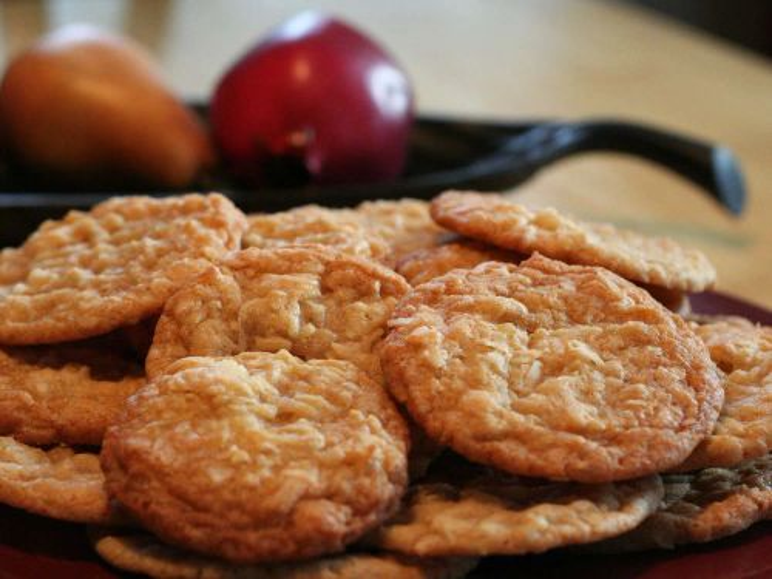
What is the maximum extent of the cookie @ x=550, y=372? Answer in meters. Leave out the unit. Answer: 0.073
